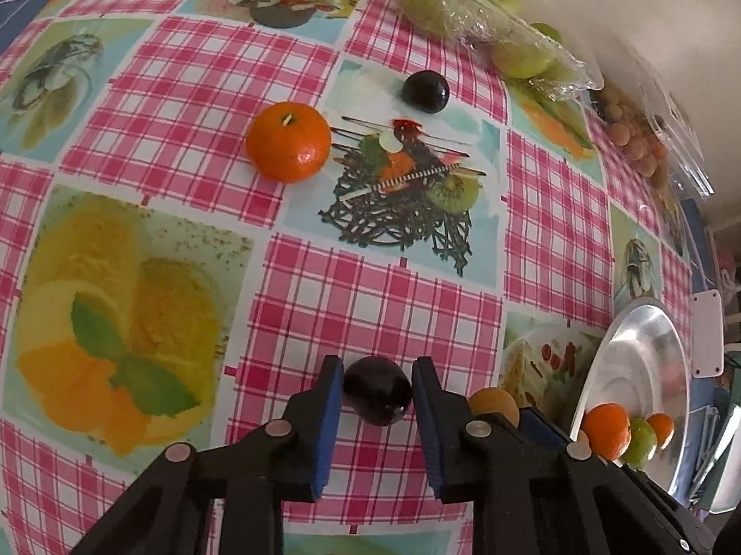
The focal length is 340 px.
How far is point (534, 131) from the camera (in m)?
0.221
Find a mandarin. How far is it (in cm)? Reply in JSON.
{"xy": [289, 142], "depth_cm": 12.2}
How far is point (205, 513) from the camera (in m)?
0.060
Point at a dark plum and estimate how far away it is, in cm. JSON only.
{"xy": [374, 400], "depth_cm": 11.9}
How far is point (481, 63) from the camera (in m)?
0.222
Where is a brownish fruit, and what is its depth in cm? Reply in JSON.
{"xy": [494, 403], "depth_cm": 12.6}
